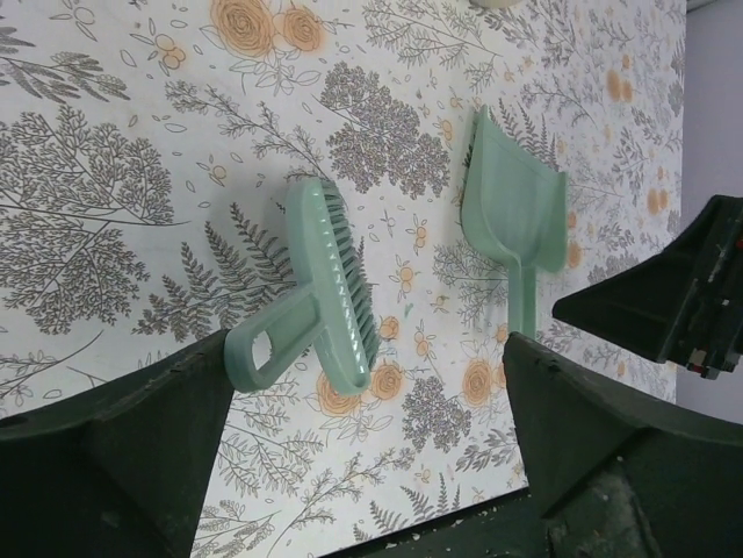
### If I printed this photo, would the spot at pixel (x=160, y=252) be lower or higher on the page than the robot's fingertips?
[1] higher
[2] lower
[1] higher

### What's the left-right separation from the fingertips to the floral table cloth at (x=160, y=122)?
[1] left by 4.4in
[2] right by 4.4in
[1] left by 4.4in

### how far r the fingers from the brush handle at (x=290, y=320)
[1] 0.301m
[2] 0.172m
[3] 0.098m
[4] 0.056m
[4] 0.056m

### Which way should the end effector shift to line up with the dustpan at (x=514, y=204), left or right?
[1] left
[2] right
[2] right

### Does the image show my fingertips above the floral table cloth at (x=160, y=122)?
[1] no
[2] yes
[1] no

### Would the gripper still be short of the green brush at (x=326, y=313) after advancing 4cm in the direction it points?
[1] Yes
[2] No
[1] Yes

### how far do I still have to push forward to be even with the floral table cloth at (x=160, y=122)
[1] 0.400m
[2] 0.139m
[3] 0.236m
[2] 0.139m

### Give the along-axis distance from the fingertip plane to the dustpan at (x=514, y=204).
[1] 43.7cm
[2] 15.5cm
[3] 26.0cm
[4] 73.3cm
[3] 26.0cm

